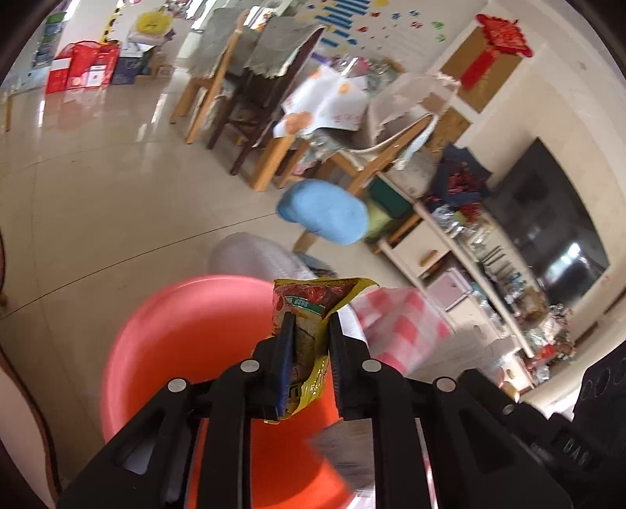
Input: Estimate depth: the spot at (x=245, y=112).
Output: 4.1 feet
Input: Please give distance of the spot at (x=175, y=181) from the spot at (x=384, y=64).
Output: 4.9 feet
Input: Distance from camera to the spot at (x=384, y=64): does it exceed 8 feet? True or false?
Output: false
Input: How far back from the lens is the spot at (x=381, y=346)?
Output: 1.2 feet
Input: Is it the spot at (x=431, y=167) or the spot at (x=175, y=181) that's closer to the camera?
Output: the spot at (x=175, y=181)
